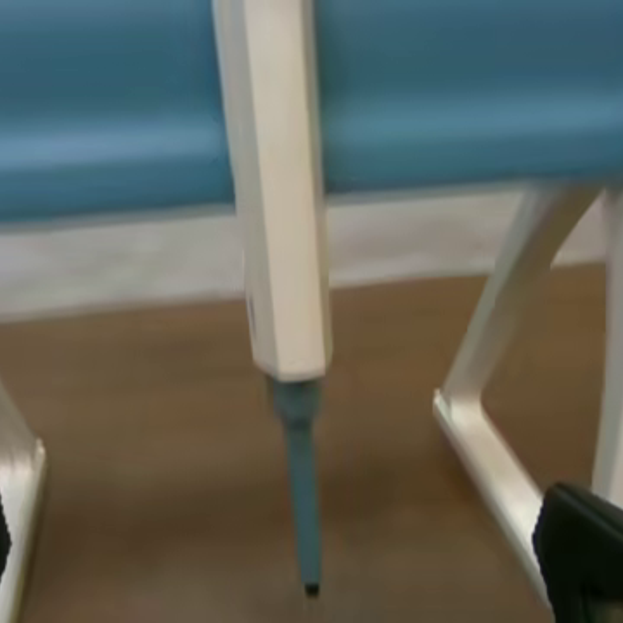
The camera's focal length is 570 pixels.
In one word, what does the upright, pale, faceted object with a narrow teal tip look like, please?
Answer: Pipette
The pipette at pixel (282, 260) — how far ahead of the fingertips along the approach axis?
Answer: 3.4 in
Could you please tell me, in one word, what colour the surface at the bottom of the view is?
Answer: Brown
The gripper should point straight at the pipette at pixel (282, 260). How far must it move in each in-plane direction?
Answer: Right 0.1 in / up 0.5 in
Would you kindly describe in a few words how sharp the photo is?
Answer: Soft and somewhat blurry
